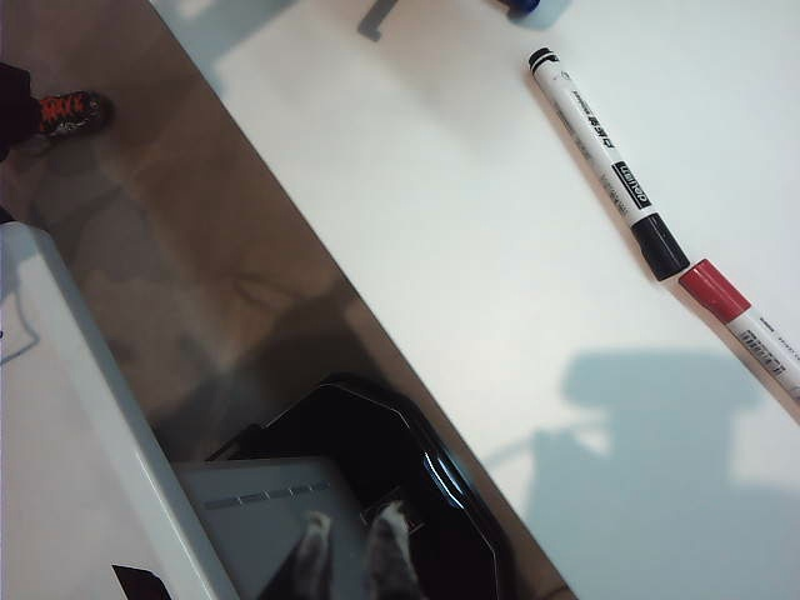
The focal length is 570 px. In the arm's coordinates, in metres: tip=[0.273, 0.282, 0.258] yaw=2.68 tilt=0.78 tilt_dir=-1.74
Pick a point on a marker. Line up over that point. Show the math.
Marker: at (665, 256)
Going straight down, the gripper lands at: (505, 446)
Gap right in the image ≈ 0.082 m
Gap up in the image ≈ 0.096 m
Image right, in the arm's axes = (cos(yaw), sin(yaw)) = (cos(2.68), sin(2.68)) = (-0.895, 0.445)
Image up, in the arm's axes = (-sin(yaw), cos(yaw)) = (-0.445, -0.895)
Move = gap right × image right + gap up × image up = 0.082 × (-0.895, 0.445) + 0.096 × (-0.445, -0.895) = (-0.116, -0.049) m
Goal = tip + move = (0.273, 0.282) + (-0.116, -0.049) = (0.157, 0.233) m
Distance to move = √((-0.116)² + (-0.049)²) = 0.126 m
Lined up already (within 0.02 m)? 0.126 ≥ 0.02, so no
